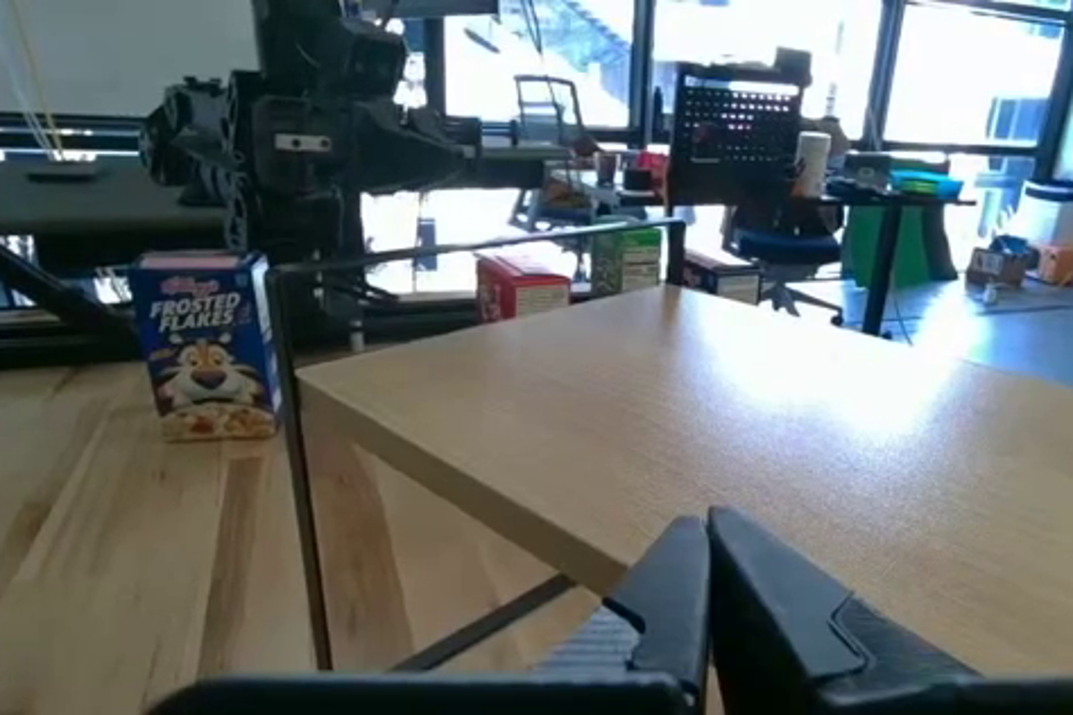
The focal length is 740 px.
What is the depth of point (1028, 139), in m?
4.475
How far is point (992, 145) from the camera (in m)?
4.400
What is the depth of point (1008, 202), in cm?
456.3
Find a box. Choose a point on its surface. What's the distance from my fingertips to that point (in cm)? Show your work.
Where the fingertips would meet: at (709, 533), depth: about 10.9 cm
Box: at (198, 290), depth: about 46.8 cm
Forward = object depth - fingertip depth = 46.8 - 10.9 = 35.9 cm
Right of the fingertips: about -29.2 cm
Down from the fingertips: about -9.4 cm
Distance = sqrt(forward^2 + right^2 + down^2) = sqrt(35.9^2 + (-29.2)^2 + (-9.4)^2) = 47.2 cm
